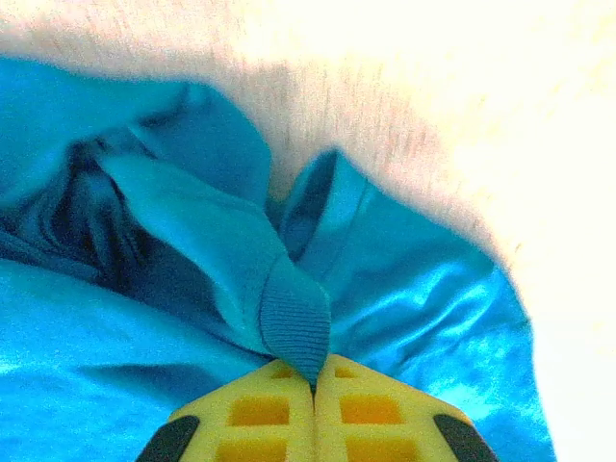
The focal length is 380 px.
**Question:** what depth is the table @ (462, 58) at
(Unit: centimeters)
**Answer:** approx. 21.1 cm

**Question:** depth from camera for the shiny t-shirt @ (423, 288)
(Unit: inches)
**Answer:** approx. 8.1 in

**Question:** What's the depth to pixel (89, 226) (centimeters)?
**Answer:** approx. 22.6 cm

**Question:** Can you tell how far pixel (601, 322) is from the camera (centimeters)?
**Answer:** approx. 20.2 cm

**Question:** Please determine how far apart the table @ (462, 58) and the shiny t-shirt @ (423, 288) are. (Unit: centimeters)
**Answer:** approx. 13.1 cm

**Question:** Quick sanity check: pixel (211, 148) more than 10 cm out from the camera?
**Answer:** yep

